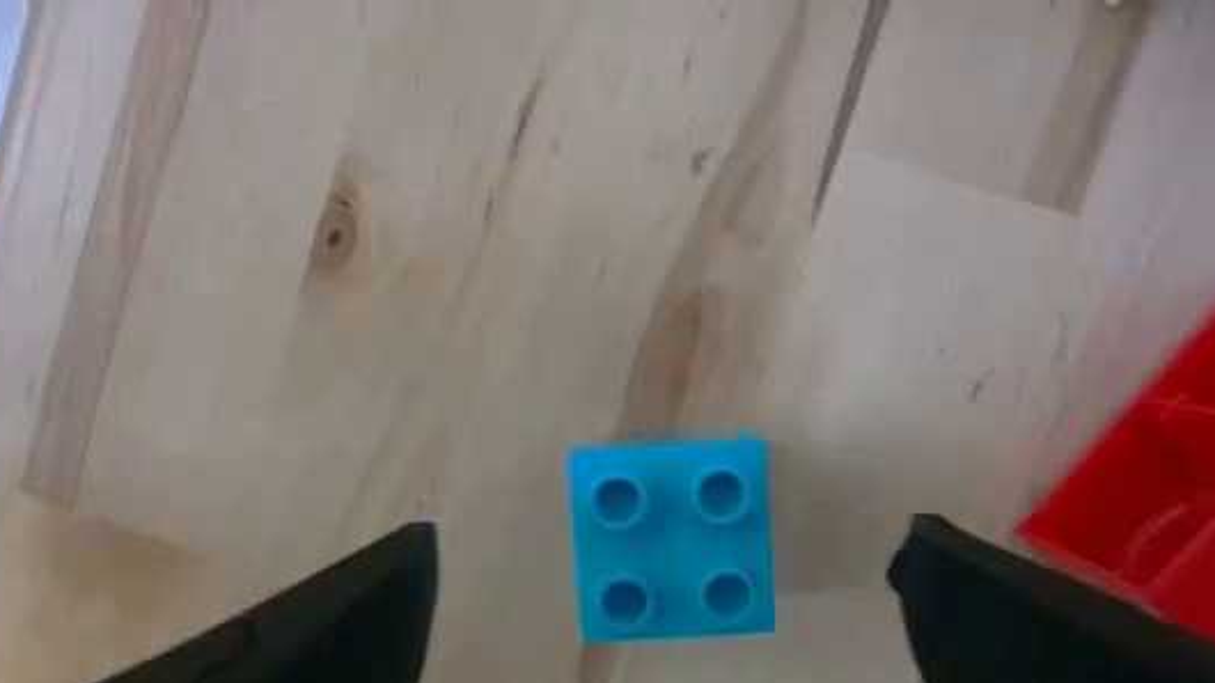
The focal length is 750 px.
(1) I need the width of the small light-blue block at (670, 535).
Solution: 3.1 centimetres
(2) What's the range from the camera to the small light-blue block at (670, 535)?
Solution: 11.9 centimetres
